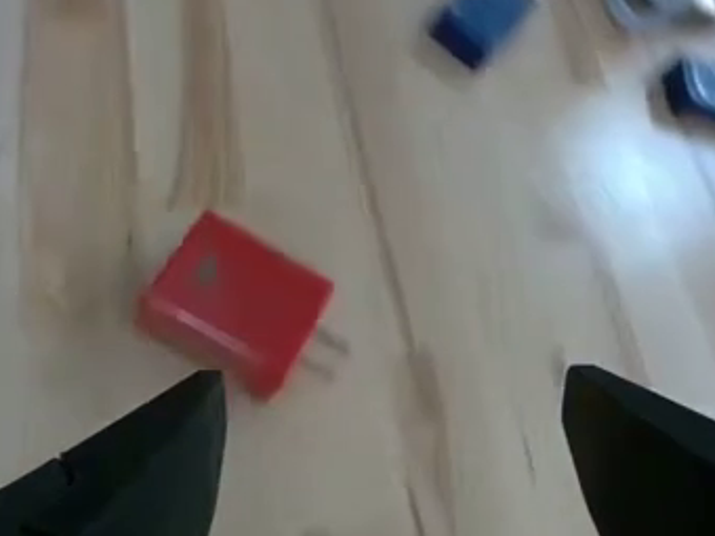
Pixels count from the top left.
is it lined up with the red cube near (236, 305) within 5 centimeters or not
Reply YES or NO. NO
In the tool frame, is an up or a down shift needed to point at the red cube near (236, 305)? down
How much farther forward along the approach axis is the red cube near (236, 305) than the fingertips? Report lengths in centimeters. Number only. 12.8
